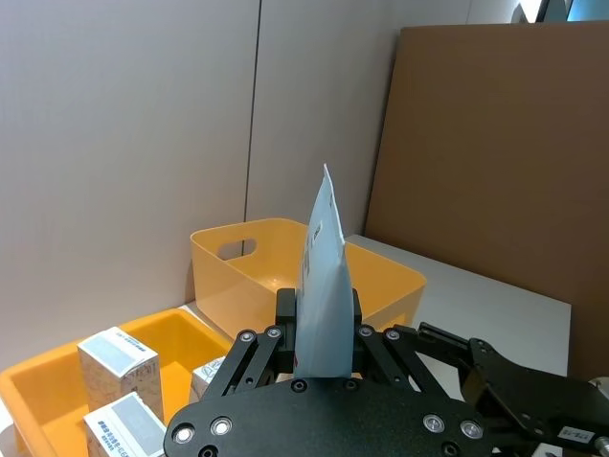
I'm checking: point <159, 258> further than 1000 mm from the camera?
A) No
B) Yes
A

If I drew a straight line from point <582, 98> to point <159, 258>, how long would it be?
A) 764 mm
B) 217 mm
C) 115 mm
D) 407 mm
A

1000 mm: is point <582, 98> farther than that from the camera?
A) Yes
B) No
B

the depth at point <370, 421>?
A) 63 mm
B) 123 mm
B

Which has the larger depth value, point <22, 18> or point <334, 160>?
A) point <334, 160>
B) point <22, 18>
A

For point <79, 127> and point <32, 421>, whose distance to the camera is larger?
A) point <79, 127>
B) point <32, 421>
A

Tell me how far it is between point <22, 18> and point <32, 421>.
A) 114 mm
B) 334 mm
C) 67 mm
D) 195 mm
B

